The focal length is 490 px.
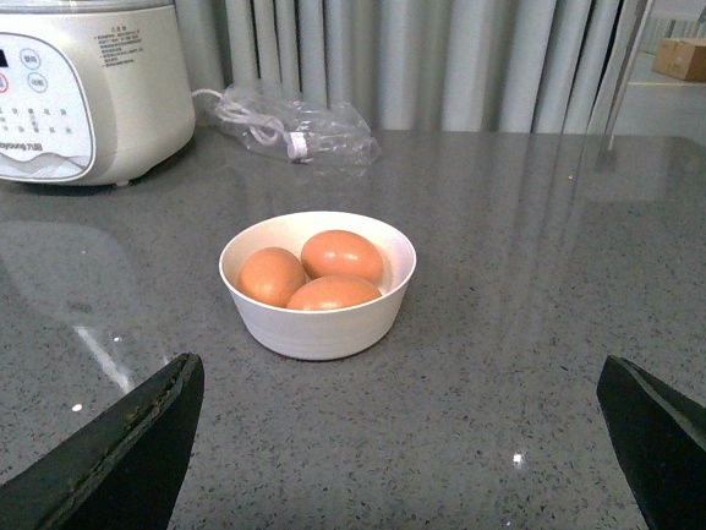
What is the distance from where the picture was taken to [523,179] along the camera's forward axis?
21.01 inches

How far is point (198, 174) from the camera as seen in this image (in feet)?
1.774

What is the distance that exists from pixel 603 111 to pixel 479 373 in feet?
1.851

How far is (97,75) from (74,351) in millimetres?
266

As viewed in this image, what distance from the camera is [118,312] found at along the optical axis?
32.4 cm

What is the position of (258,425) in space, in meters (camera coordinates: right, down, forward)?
(-0.047, 0.080, 0.244)

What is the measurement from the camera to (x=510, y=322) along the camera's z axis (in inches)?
12.41

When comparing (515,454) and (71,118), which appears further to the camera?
(71,118)

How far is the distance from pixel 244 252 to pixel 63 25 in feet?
0.910

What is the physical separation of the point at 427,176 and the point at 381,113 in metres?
0.210

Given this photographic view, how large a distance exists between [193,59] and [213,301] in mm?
461

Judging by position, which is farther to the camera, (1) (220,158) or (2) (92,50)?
(1) (220,158)

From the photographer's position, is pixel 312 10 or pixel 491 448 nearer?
pixel 491 448

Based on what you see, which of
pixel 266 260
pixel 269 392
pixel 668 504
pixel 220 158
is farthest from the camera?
pixel 220 158

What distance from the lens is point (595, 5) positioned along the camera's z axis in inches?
23.82

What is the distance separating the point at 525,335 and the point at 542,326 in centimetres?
1.7

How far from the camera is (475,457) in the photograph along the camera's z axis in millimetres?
229

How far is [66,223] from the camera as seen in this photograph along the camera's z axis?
0.435 meters

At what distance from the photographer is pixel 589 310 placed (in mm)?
326

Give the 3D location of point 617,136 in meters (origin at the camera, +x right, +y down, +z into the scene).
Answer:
(0.363, -0.177, 0.662)

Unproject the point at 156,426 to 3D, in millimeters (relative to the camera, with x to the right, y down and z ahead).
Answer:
(-33, 27, 80)

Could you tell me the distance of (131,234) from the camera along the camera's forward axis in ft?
1.368

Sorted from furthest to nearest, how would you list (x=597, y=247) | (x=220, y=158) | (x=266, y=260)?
(x=220, y=158) > (x=597, y=247) > (x=266, y=260)
